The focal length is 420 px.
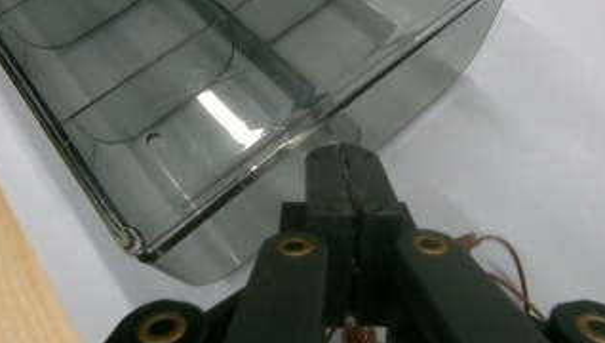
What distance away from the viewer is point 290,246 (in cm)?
7.2

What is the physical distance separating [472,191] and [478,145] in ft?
0.055

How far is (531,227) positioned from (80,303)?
14.0 centimetres

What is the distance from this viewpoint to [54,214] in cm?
14.2

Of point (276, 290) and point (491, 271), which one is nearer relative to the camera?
point (276, 290)

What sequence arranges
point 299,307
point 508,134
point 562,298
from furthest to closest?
point 508,134 → point 562,298 → point 299,307

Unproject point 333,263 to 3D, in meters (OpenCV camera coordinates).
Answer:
(0.006, 0.017, 0.077)

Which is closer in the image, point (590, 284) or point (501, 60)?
point (590, 284)

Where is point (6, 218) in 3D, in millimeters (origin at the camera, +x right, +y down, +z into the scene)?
(-114, 18, 159)

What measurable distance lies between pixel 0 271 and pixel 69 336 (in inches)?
1.54

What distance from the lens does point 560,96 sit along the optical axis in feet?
0.474

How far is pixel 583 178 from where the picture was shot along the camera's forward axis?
132 millimetres

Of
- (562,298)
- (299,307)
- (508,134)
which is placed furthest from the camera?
(508,134)

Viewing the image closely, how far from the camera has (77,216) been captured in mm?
141

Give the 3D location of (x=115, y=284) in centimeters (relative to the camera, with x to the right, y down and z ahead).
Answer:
(-5.6, 3.3, 12.4)

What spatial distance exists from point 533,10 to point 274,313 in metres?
0.164

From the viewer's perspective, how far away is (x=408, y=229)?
7.5 cm

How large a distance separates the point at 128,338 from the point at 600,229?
0.433 feet

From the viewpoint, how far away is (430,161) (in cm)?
13.8

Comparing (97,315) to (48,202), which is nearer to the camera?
(97,315)

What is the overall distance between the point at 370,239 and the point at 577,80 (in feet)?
0.394

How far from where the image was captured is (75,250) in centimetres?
13.6

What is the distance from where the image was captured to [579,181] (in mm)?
131
